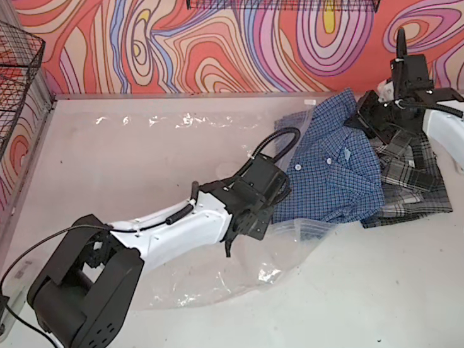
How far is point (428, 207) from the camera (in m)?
0.990
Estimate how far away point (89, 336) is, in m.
0.461
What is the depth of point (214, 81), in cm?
123.4
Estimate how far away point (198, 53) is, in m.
1.158
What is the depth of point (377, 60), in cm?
118.3
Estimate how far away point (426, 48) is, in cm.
116.3
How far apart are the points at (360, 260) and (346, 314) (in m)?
0.124
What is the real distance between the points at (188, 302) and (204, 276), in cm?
5.7
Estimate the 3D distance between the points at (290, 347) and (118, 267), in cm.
47.2
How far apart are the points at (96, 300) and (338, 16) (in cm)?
85.5
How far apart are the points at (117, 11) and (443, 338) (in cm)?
96.0
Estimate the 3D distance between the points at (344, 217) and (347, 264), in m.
0.095
